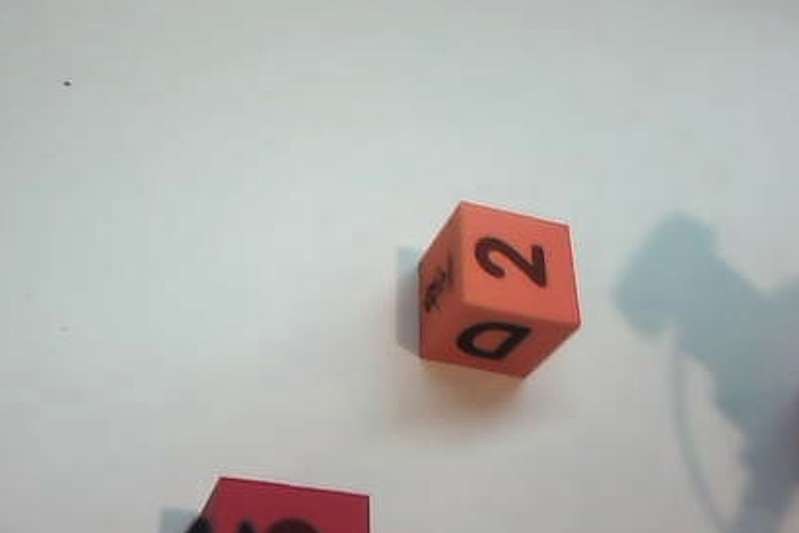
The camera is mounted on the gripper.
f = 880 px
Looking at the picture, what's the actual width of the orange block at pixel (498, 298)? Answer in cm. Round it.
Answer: Looks like 7 centimetres.
